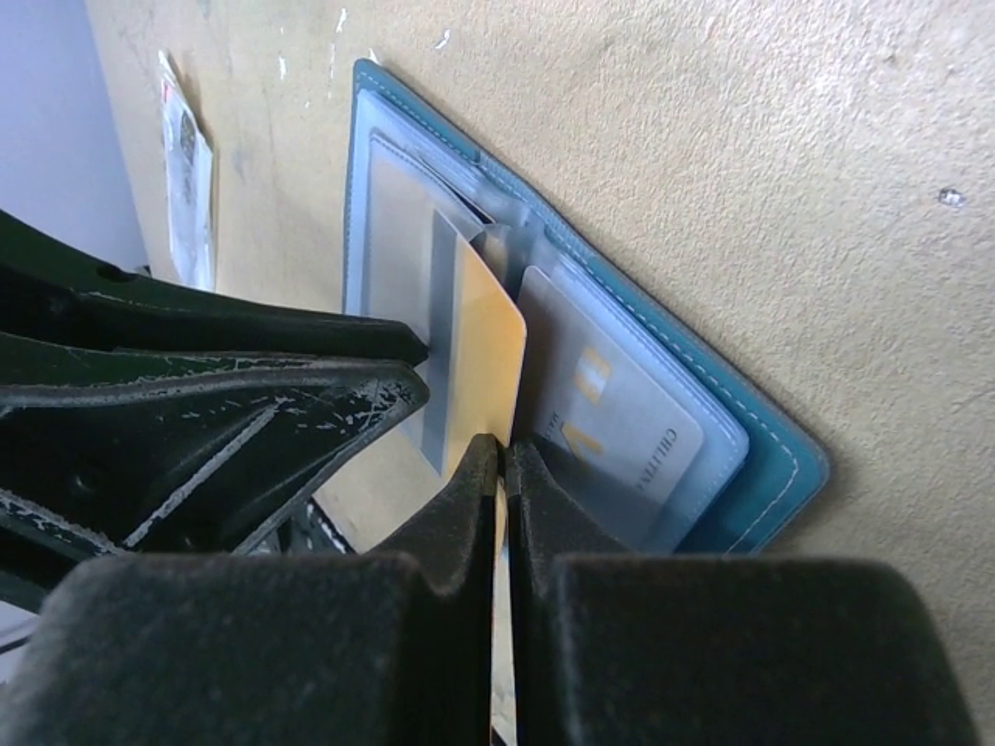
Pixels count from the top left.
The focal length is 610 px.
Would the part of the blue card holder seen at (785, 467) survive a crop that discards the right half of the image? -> no
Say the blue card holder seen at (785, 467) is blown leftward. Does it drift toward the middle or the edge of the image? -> the middle
